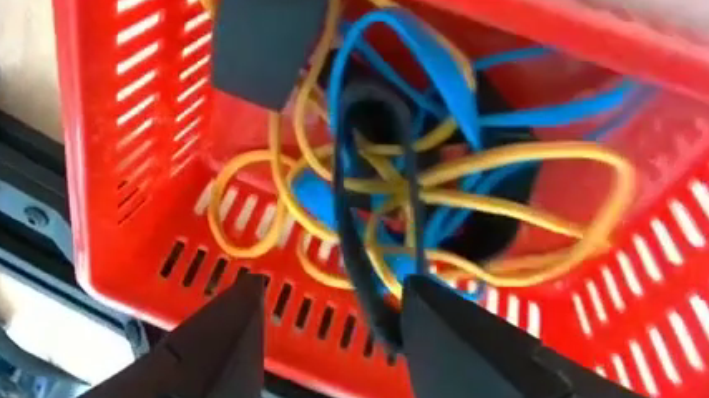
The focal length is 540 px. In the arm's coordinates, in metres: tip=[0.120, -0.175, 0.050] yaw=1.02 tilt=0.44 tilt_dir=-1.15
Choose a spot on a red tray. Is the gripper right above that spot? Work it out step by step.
Red tray: at (145, 186)
Spot straight below the gripper: (356, 200)
Offset right in the picture ≈ -0.058 m
Offset up in the picture ≈ -0.006 m, ignoring height (the point only appears above the landing spot because of the viewpoint)
Picture right, in the arm's axes = (cos(yaw), sin(yaw)) = (cos(1.02), sin(1.02)) = (0.523, 0.852)
Picture up, in the arm's axes = (-sin(yaw), cos(yaw)) = (-0.852, 0.523)
Move = offset right · picture right + offset up · picture up = -0.058 · (0.523, 0.852) + (-0.006) · (-0.852, 0.523) = (-0.025, -0.053) m
Target = tip + move = (0.120, -0.175) + (-0.025, -0.053) = (0.095, -0.228) m
Length of the move = √((-0.025)² + (-0.053)²) = 0.059 m
Lined up (within 0.02 m)? 0.059 ≥ 0.02, so no
